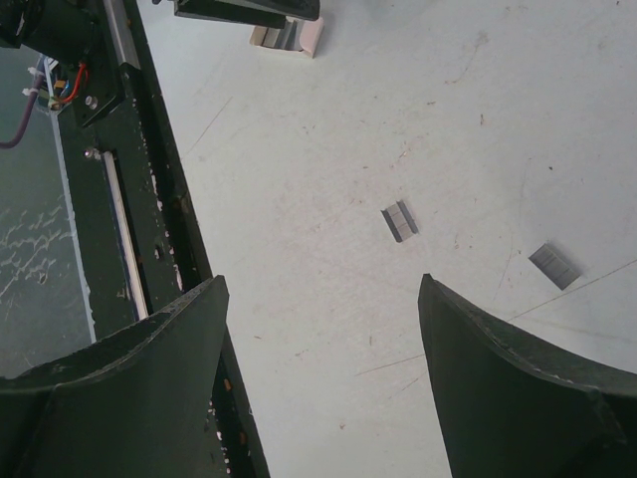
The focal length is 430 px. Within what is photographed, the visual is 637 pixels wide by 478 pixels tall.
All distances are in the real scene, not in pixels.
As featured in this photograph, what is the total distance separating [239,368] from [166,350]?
0.874ft

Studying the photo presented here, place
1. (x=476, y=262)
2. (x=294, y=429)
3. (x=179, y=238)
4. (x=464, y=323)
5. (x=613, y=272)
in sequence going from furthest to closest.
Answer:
(x=179, y=238)
(x=294, y=429)
(x=476, y=262)
(x=613, y=272)
(x=464, y=323)

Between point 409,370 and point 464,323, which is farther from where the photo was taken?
point 409,370

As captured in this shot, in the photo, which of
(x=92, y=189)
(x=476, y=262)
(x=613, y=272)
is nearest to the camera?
(x=613, y=272)

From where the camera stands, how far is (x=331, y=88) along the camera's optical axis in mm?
335

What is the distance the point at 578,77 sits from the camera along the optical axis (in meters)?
0.253

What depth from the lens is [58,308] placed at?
1.506 feet

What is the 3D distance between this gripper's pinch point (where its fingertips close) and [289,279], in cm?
18.5

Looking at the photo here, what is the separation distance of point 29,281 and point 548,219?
20.77 inches

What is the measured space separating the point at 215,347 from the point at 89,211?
0.388 m

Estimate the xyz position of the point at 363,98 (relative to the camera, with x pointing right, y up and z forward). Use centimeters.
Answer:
(3.4, 10.6, 32.1)

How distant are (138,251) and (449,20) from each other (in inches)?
13.13

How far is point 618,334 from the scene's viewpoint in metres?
0.229

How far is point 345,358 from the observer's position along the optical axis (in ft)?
0.993

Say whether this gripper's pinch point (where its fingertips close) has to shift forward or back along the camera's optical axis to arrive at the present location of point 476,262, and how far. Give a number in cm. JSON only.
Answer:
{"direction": "forward", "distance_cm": 11.9}

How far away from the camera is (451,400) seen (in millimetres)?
111

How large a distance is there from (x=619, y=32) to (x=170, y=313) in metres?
0.290

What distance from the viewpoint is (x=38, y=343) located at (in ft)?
1.535

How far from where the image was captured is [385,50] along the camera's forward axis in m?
0.317

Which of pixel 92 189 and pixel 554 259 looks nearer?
pixel 554 259

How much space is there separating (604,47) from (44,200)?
55.0cm

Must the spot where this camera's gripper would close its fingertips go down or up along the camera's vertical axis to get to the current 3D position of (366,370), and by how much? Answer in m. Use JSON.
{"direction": "down", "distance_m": 0.074}

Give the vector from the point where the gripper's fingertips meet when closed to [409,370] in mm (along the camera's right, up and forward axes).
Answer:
(59, -70, 131)

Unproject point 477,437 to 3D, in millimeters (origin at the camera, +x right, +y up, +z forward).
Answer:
(34, -43, 92)

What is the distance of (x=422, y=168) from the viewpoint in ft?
0.960

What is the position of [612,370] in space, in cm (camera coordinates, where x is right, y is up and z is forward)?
(5.1, -2.3, 7.3)

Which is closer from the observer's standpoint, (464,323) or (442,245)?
(464,323)
